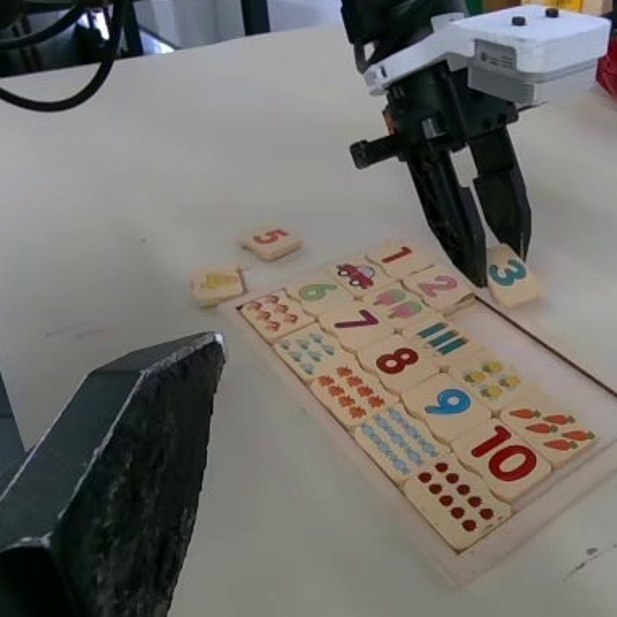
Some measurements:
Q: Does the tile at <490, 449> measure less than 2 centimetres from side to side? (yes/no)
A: No
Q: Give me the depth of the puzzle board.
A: Depth: 28.5 centimetres.
